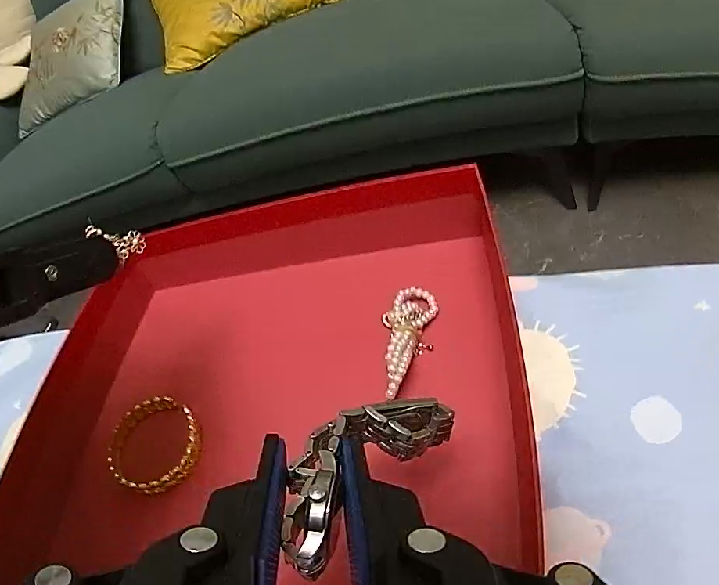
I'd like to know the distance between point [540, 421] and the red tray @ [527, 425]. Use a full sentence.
Between point [540, 421] and the red tray @ [527, 425], the distance is 4.9 centimeters.
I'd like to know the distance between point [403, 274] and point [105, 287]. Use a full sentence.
Between point [403, 274] and point [105, 287], the distance is 18.8 centimeters.
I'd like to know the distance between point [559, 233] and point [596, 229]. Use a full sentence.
Between point [559, 233] and point [596, 229], the distance is 7.3 centimeters.
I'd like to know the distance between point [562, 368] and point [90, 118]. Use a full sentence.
Between point [562, 368] and point [90, 118], the distance is 104.4 centimeters.
